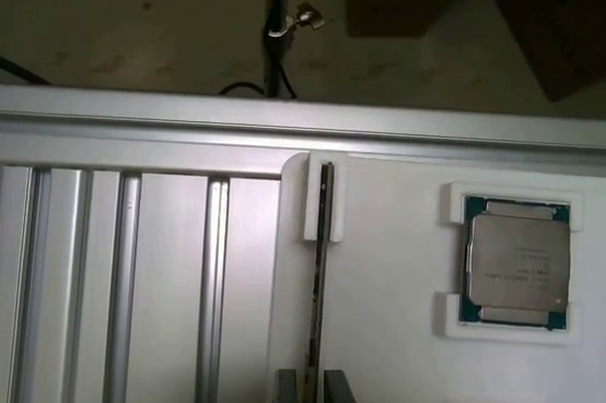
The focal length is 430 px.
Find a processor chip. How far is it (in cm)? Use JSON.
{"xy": [516, 249], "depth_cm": 17.5}
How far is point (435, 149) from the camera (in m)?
0.201
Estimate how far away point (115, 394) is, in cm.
18.5
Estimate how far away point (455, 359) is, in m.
0.181
